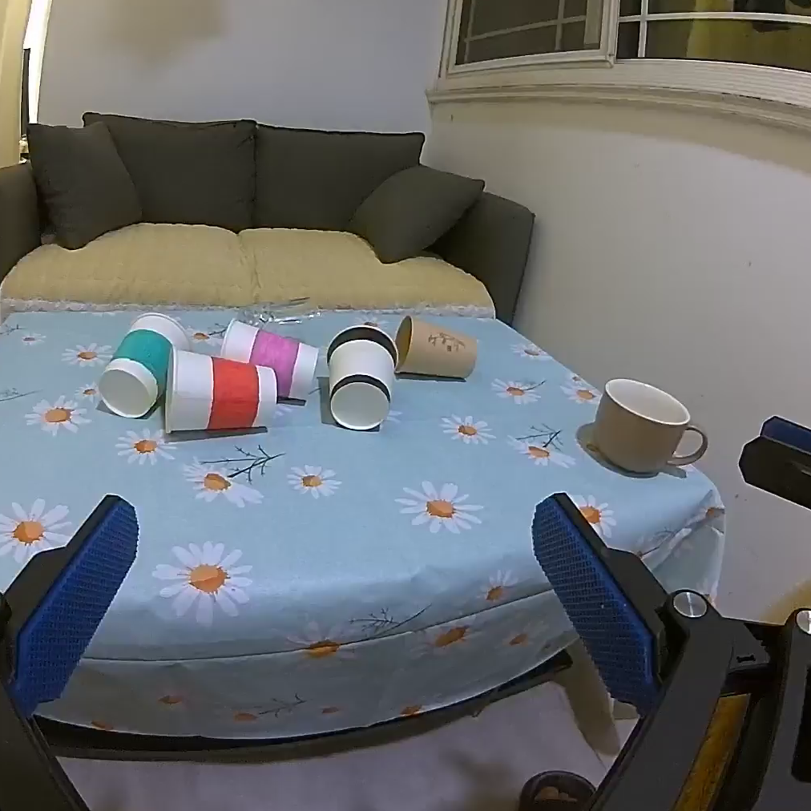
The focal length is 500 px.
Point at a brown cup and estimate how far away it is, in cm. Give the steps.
Pixel: (436, 346)
Edge pixels: (432, 376), (439, 327)
Size in pixels = sqrt((439 - 432)**2 + (376 - 327)**2) = 49 px
Actual size ~ 5.7 cm
Distance from the camera = focal length * actual size / size in pixels = 500 * 5.7 / 49 = 58.2 cm
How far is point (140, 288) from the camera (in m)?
0.946
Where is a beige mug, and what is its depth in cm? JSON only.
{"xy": [643, 424], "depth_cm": 39.9}
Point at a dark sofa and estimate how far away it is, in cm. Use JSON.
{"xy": [248, 203], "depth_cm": 143.3}
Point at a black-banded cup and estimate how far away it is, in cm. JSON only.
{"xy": [361, 378], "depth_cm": 43.9}
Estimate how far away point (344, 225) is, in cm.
147.7
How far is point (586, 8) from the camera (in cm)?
84.3
